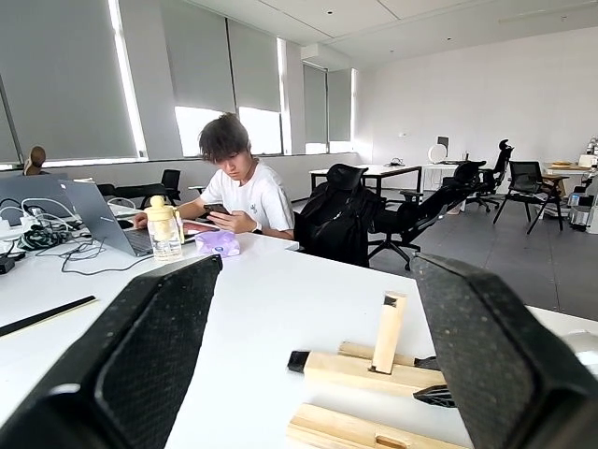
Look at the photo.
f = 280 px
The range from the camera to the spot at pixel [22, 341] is 45.0 cm.
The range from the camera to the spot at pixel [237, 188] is 116.2 cm.
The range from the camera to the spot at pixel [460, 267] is 7.5 cm.
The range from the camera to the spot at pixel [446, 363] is 7.6 cm.
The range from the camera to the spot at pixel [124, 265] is 73.7 cm.
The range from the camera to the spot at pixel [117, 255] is 80.0 cm.
